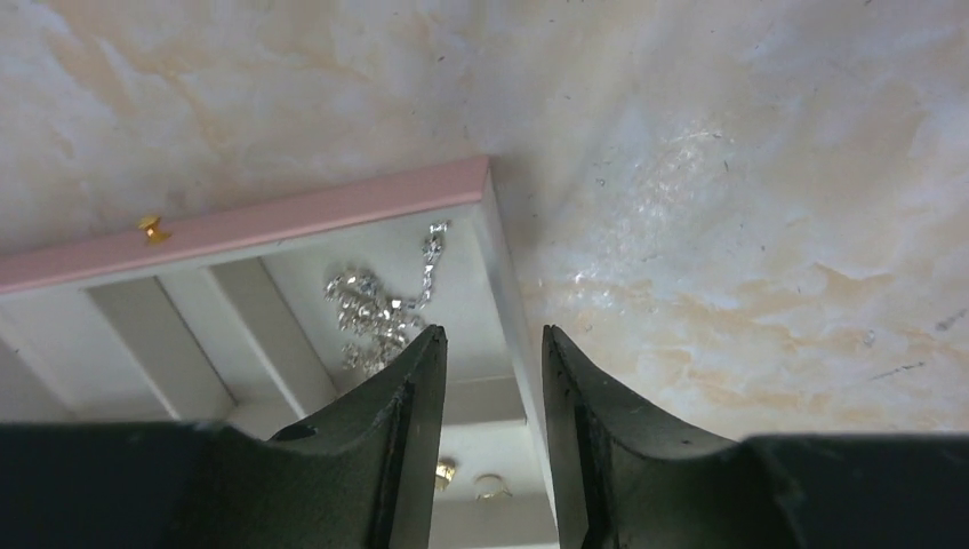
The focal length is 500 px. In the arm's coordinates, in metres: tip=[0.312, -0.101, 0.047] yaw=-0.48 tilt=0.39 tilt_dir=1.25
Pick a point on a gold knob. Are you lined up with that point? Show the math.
Gold knob: pixel (150, 223)
Going straight down, the gripper lands at: (494, 322)
Error right in the picture ≈ -0.111 m
Error up in the picture ≈ 0.028 m
Picture right, in the arm's axes = (cos(yaw), sin(yaw)) = (cos(-0.48), sin(-0.48)) = (0.887, -0.462)
Picture up, in the arm's axes = (-sin(yaw), cos(yaw)) = (0.462, 0.887)
Move = error right * picture right + error up * picture up = -0.111 * (0.887, -0.462) + 0.028 * (0.462, 0.887) = (-0.086, 0.076) m
Target = tip + move = (0.312, -0.101) + (-0.086, 0.076) = (0.226, -0.025) m
Distance to move = sqrt((-0.086)^2 + 0.076^2) = 0.115 m
Lined up (within 0.02 m)? 0.115 >= 0.02, so no
